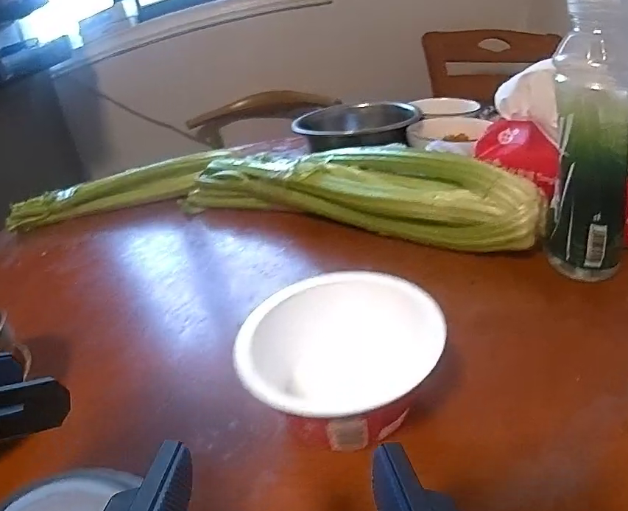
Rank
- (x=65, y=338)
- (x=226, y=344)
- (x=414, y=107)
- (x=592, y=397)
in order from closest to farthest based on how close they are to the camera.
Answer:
1. (x=592, y=397)
2. (x=226, y=344)
3. (x=65, y=338)
4. (x=414, y=107)

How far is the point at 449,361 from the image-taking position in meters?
0.271

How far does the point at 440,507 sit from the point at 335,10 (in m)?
1.402

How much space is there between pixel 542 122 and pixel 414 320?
274 mm

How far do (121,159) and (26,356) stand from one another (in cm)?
130.4

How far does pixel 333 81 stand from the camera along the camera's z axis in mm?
1340

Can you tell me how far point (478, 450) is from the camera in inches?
8.35

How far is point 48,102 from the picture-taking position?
1238 millimetres

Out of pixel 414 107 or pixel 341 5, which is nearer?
pixel 414 107

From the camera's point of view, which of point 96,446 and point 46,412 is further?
point 96,446

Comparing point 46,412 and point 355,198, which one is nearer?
point 46,412

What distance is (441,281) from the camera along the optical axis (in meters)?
0.344

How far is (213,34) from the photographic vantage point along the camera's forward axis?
4.155ft

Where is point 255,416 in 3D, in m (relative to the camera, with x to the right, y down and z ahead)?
(-0.034, 0.094, 0.255)

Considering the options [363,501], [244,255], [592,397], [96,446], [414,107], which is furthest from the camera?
[414,107]

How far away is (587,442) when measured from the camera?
7.86 inches

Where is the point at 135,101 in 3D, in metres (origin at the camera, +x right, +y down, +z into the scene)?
(-0.572, -0.526, 1.360)

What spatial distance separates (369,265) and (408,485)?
29.3cm

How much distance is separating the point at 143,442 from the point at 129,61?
4.499 feet

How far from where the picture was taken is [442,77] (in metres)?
1.103

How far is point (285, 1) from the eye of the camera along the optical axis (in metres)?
1.222

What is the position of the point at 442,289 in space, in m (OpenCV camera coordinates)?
(0.097, 0.024, 0.336)

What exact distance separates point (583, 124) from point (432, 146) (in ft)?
0.593
